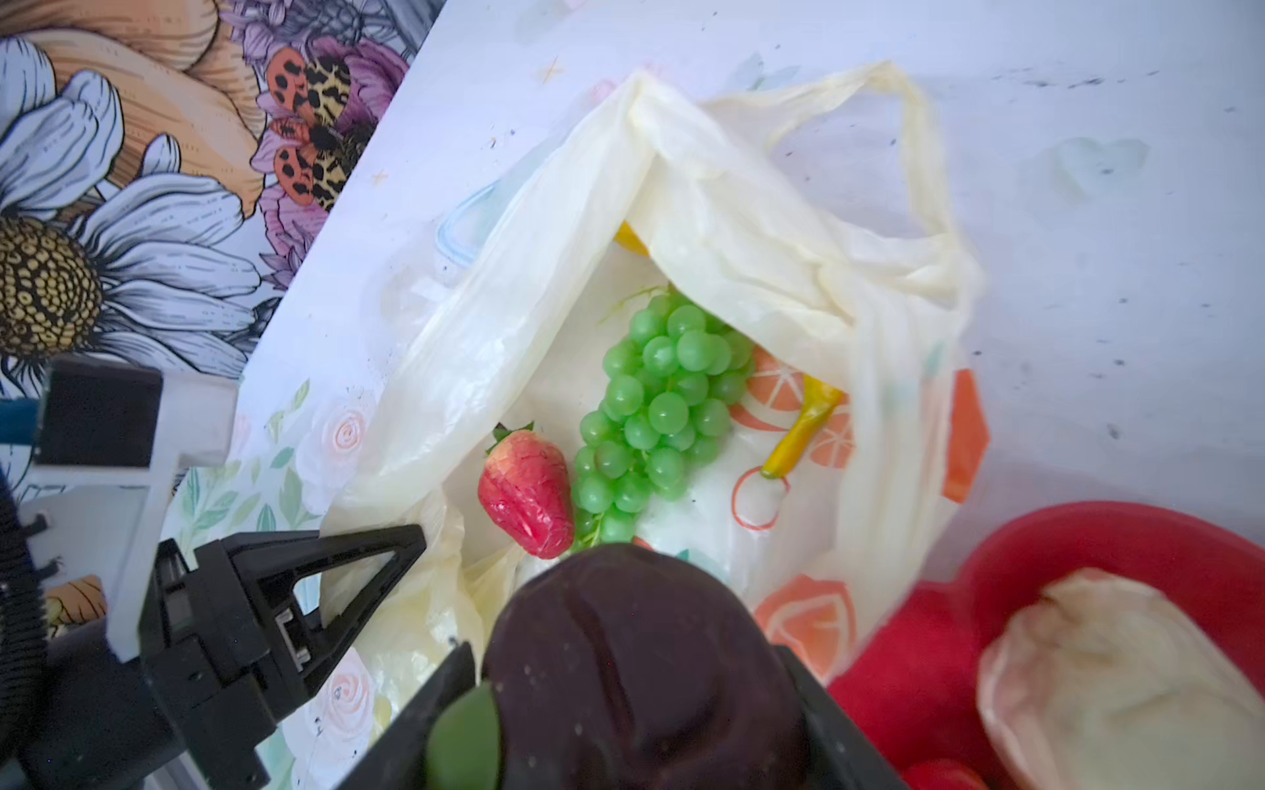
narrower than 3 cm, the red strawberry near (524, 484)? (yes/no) No
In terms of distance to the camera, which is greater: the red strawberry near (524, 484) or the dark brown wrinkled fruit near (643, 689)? The red strawberry
